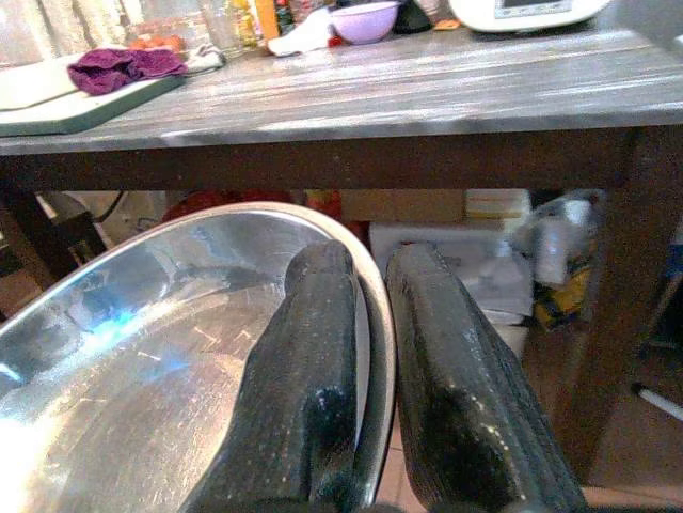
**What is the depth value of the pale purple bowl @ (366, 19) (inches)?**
around 33.1 inches

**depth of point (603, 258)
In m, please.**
around 0.517 meters

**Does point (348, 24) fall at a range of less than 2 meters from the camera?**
yes

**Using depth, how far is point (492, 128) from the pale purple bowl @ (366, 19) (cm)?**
around 53.9 centimeters

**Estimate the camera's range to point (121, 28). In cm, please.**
around 115.0 centimeters

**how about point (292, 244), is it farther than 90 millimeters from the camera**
yes

